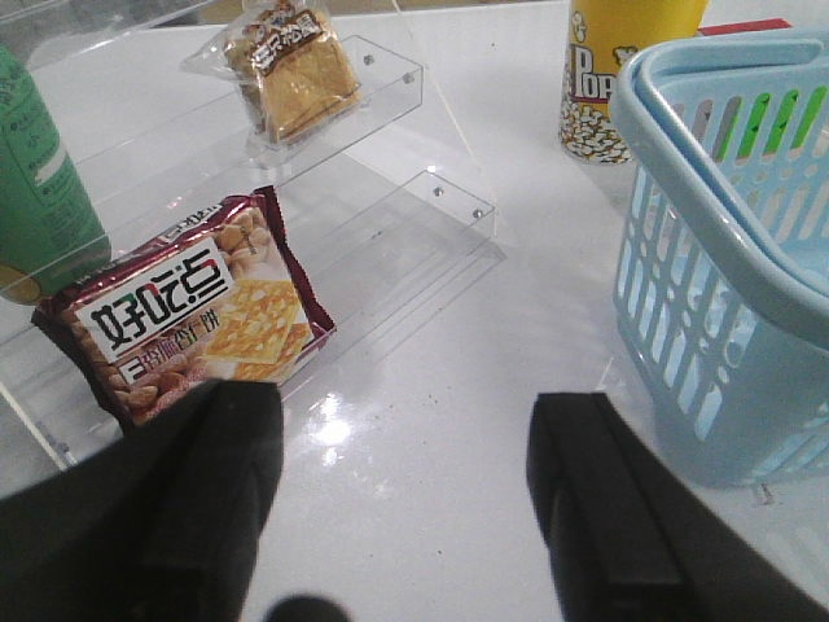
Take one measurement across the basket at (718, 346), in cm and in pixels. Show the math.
Actual size ≈ 26.2 cm
Edges: (720, 36), (720, 483)
Size in the image = 483 − 36 = 447 px
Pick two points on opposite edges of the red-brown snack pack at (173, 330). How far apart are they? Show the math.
Actual size ≈ 13.7 cm
Edges: (86, 376), (299, 266)
Size in the image = √((299 − 86)² + (376 − 266)²) = 240 px
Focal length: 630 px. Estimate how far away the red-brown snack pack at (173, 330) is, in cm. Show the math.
Depth = focal length × actual size ÷ size in the image = 630 × 13.7 ÷ 240 = 36.0 cm
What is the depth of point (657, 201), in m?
0.37
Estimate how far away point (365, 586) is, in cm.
34.8
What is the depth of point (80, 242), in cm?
34.9
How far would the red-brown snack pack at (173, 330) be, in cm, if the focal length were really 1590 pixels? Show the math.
Depth = focal length × actual size ÷ size in the image = 1590 × 13.7 ÷ 240 = 90.8 cm
